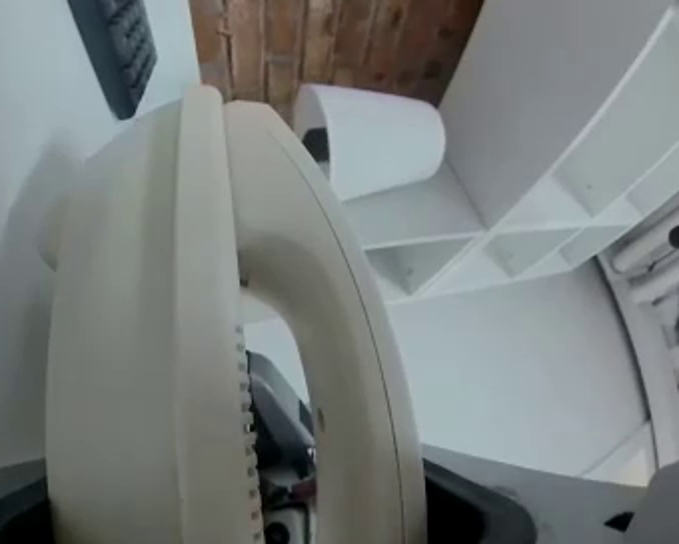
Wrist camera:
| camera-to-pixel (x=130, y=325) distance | 5 centimetres. |
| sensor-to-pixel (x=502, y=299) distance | 125 centimetres. |
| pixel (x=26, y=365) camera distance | 9 centimetres. |
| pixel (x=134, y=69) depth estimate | 20 centimetres. |
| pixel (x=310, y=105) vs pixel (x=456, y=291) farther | Pixel (x=456, y=291). |
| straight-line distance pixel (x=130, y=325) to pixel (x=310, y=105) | 38 centimetres. |
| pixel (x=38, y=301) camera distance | 10 centimetres. |
